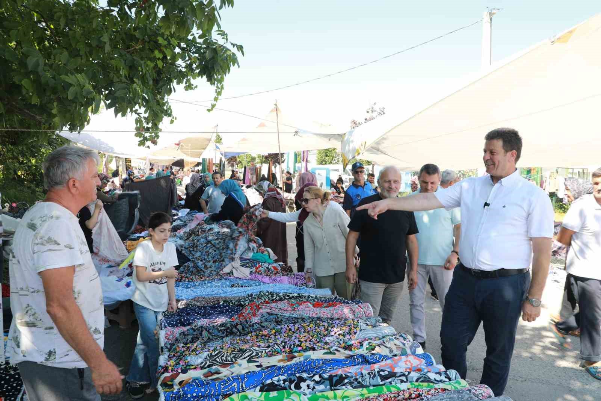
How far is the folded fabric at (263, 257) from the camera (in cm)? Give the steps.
Edges: (251, 258), (273, 260)
Actual size ≈ 34.0 cm
Apparent size = sqrt((273 - 251)^2 + (260 - 258)^2) = 22 px
Focal length ≈ 400 px
Depth = focal length * actual size / apparent size = 400 * 34.0 / 22 = 618.2 cm
